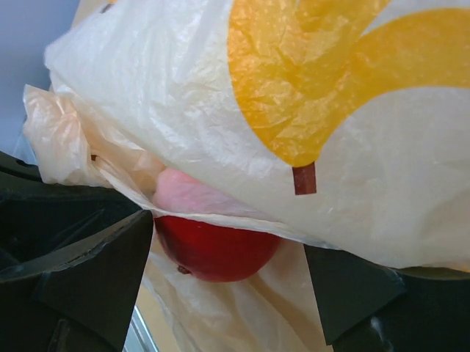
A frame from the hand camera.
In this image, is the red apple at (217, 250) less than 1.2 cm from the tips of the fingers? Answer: No
